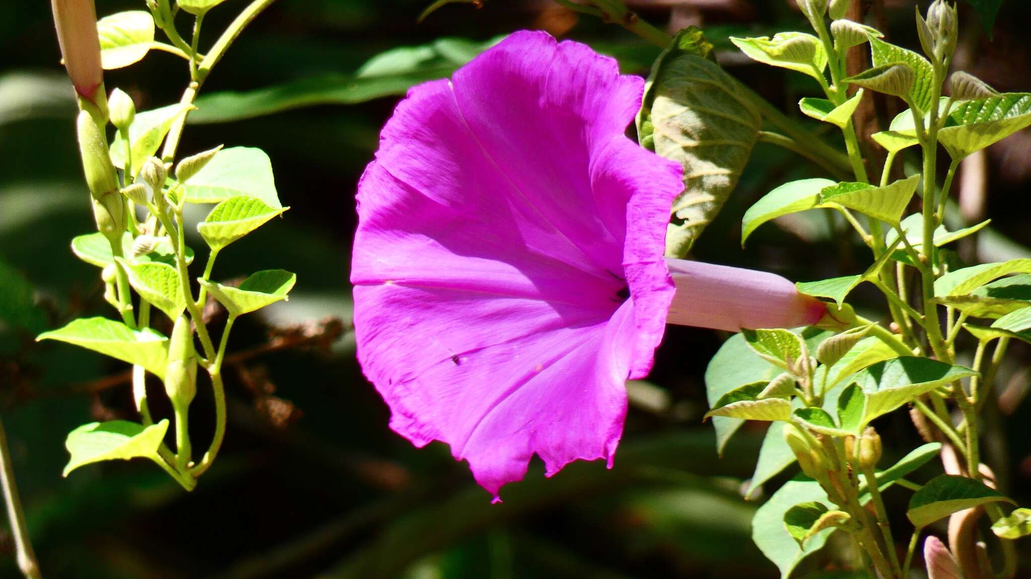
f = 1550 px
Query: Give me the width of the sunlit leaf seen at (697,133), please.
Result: 1.9 centimetres
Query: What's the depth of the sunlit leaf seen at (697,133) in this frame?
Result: 23.8 centimetres
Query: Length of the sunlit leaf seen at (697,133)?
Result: 3.5 centimetres
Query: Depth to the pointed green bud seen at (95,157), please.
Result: 22.3 centimetres
